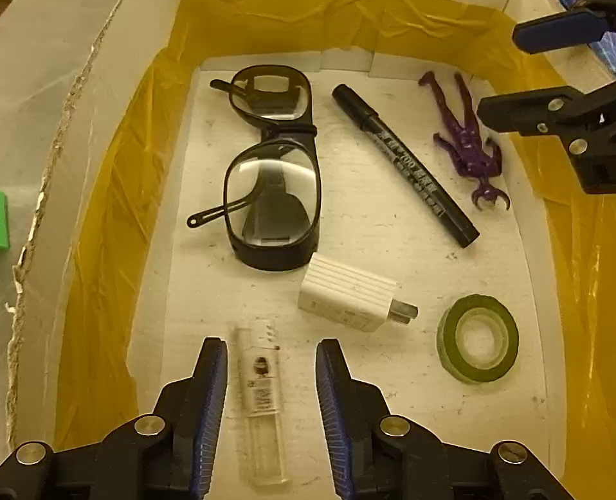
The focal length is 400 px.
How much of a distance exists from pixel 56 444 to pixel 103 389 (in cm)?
3.4

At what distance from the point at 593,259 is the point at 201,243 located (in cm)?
21.2

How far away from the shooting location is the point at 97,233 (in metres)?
0.118

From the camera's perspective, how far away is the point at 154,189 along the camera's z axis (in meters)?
0.181

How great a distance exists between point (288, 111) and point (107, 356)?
179mm

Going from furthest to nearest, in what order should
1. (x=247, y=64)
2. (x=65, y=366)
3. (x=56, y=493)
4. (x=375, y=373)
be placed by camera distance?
(x=247, y=64) > (x=375, y=373) > (x=65, y=366) > (x=56, y=493)

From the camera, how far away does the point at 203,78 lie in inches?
10.08

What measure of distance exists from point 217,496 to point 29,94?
33.1 centimetres

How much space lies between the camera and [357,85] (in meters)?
0.271

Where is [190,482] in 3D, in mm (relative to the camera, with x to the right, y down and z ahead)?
(-22, 46, 65)

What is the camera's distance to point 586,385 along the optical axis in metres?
0.161

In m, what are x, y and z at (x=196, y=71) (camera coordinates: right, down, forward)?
(-0.075, -0.124, 0.247)

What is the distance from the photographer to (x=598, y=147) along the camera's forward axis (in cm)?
9.8

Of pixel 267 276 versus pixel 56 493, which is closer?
pixel 56 493

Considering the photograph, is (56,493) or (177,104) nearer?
(56,493)

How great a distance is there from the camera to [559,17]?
0.143m

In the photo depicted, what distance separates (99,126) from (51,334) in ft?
0.230

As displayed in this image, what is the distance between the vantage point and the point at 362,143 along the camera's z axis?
24.9cm

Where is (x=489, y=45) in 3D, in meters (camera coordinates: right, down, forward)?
(0.134, -0.146, 0.239)

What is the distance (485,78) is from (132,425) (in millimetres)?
306

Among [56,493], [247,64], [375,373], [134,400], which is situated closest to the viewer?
[56,493]

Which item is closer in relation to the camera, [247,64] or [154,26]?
[154,26]

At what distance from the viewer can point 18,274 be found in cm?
7.4
